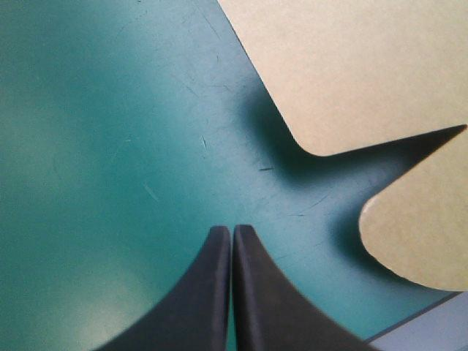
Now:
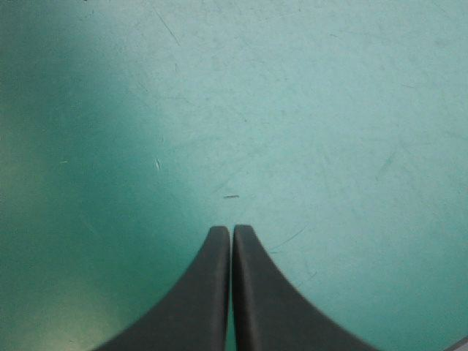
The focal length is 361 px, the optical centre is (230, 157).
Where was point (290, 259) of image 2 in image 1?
[315, 220]
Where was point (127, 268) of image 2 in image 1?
[182, 226]
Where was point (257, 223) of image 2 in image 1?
[287, 191]
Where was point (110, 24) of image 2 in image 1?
[161, 22]
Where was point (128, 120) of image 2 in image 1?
[178, 105]
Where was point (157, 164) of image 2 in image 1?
[204, 142]
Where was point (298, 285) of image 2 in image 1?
[322, 241]
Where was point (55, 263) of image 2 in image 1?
[126, 221]
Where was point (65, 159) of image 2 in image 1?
[129, 138]
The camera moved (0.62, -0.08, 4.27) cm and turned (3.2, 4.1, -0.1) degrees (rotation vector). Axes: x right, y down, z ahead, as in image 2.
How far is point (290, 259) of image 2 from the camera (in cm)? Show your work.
Match in image 1: (315, 220)
Lens distortion: small
Without the rotation = (315, 220) rotated by (-3.2, -4.1, 0.1) degrees = (289, 240)
Shift in y = 240 − 259 = -19 px
Pixels from centre = 240 − 157 = 83 px
Depth = (focal length × move down − pixels from centre × move ahead) / shift = (361 × (-0.08) − 83 × 4.27) / (-19) = (-28.88 − 354.41) / (-19) = -383.29 / (-19) = 20.2 cm
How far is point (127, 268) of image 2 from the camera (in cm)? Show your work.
Match in image 1: (182, 226)
Lens distortion: small
Without the rotation = (182, 226) rotated by (-3.2, -4.1, 0.1) degrees = (154, 248)
Shift in x = 154 − 127 = 27 px
Pixels from centre = 154 − 230 = -76 px
Depth = (focal length × move right − pixels from centre × move ahead) / shift = (361 × 0.62 − (-76) × 4.27) / 27 = (223.82 − (-324.52)) / 27 = 548.34 / 27 = 20.3 cm
